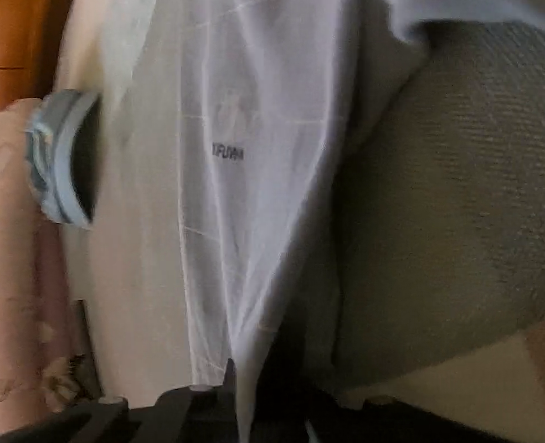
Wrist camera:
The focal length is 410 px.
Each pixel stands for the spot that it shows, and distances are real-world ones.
Input: Report the point-to-point distance between the spot at (214, 236) and the spot at (454, 192).
Output: Roughly 10.4 centimetres.
Input: Say the depth of the spot at (29, 322).
Output: Roughly 54.2 centimetres.
Input: How far is the spot at (29, 322) away from the spot at (233, 303)?
Output: Roughly 54.6 centimetres.
